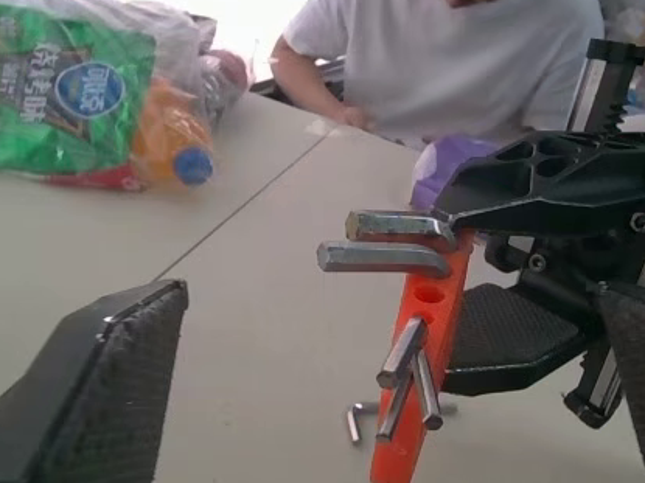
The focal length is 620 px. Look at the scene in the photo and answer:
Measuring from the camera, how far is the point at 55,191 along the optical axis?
479 millimetres

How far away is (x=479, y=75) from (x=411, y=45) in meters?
0.120

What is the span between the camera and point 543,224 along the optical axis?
0.440ft

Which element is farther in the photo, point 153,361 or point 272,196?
point 272,196

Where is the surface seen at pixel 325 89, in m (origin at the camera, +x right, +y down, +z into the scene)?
(0.007, -0.268, 1.081)

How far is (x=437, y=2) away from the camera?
958 mm

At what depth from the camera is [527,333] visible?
0.159m

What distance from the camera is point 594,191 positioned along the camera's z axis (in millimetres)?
139

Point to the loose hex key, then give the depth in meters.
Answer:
(353, 424), 0.321 meters

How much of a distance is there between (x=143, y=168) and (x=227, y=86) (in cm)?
16.8

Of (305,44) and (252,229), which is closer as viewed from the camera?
(252,229)

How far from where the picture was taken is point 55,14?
0.475 m

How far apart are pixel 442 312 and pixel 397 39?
0.951 meters

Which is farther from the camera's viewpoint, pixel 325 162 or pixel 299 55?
pixel 299 55

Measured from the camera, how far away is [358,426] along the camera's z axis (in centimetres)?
32.2

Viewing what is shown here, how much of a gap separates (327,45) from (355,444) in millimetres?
867

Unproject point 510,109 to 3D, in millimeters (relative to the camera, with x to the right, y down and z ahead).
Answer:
(312, -219, 1009)

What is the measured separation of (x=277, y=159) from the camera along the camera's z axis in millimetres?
624
